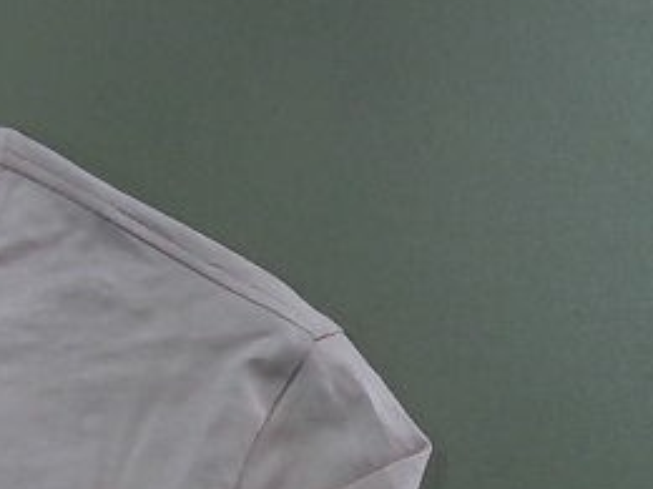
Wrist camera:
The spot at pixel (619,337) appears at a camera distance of 0.351 meters.
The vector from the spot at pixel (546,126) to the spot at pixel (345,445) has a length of 0.124 meters.
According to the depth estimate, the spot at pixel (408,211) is 0.378 meters from the camera.
